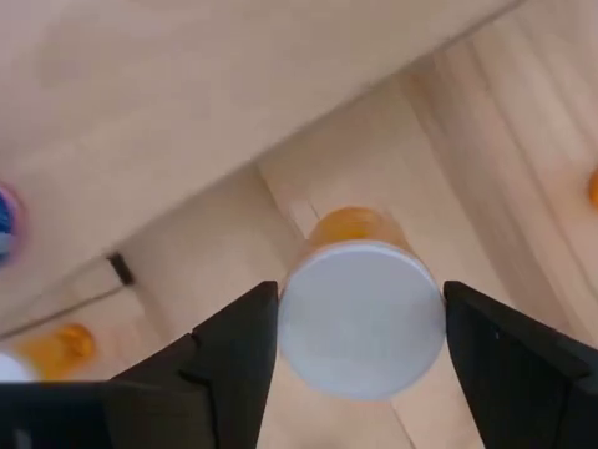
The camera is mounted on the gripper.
the white cap at pixel <360, 321> distance from point <56, 336>	31 centimetres.
distance from camera to point <439, 77>	27 centimetres.
the white cap at pixel <360, 321>/point <262, 149> closer to camera	The white cap at pixel <360, 321>.
camera proximity point <56, 336> vs point <3, 258>	Point <3, 258>.
point <62, 149> / point <521, 19> distance	27 centimetres.
which farther point <62, 149> or point <521, 19>	Point <521, 19>.
point <269, 44> depth estimate	14 centimetres.
Distance (point <262, 149>, point <439, 77>)	18 centimetres.
